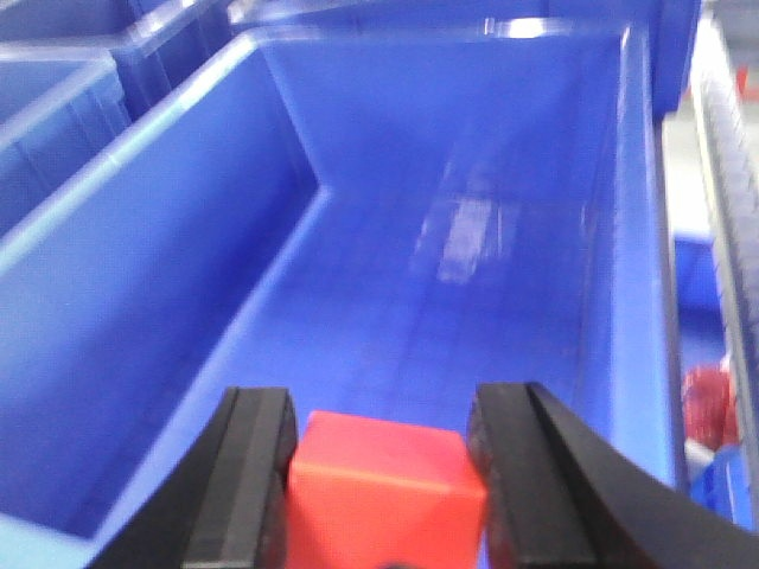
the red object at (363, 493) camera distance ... 4 in
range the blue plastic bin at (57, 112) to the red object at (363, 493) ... 21 in
